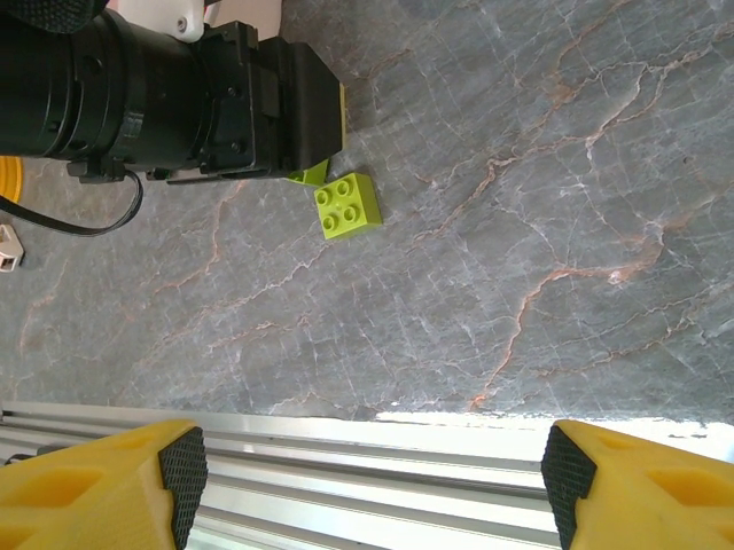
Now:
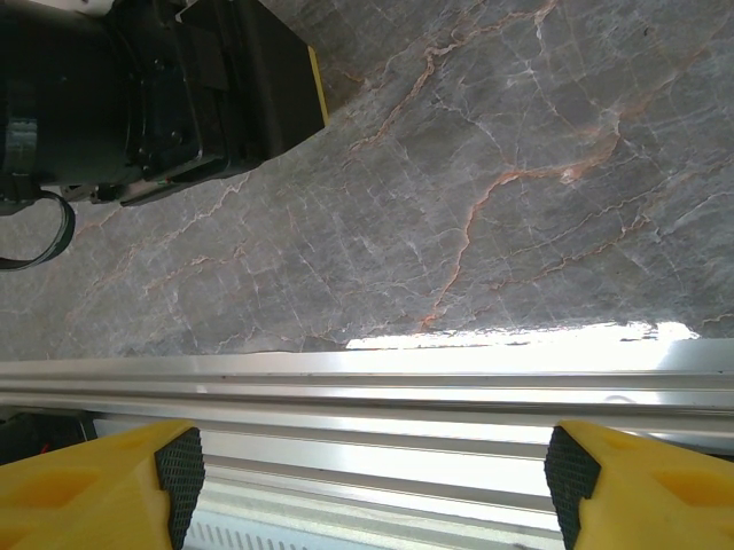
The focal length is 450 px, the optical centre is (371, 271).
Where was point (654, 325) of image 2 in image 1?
[702, 425]
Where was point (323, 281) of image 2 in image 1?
[380, 354]
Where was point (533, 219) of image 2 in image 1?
[582, 313]
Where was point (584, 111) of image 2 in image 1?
[630, 222]
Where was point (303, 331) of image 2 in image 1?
[356, 401]
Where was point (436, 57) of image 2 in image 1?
[497, 167]
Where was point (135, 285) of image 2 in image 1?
[202, 343]
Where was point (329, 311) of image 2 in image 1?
[383, 383]
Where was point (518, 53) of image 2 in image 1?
[571, 169]
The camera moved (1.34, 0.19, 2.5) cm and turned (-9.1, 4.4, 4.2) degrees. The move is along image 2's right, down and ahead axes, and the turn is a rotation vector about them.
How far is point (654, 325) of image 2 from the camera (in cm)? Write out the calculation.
Same point in image 1: (702, 425)
Lens distortion: small
Without the rotation = (702, 425) rotated by (9.1, -4.4, -4.2) degrees = (648, 322)
Disparity in x = 648 - 654 = -6 px, too small to triangulate
Depth by eye ≈ 18.7 cm
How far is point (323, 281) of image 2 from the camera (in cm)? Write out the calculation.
Same point in image 1: (380, 354)
Lens distortion: small
Without the rotation = (380, 354) rotated by (9.1, -4.4, -4.2) degrees = (349, 282)
Disparity in x = 349 - 323 = 26 px
Pixels from centre = 349 - 371 = -22 px
Depth = (focal length × move right - pixels from centre × move ahead) / disparity = (450 × 1.34 - (-22) × 2.5) / 26 = (603 - (-55)) / 26 = 658 / 26 = 25.3 cm
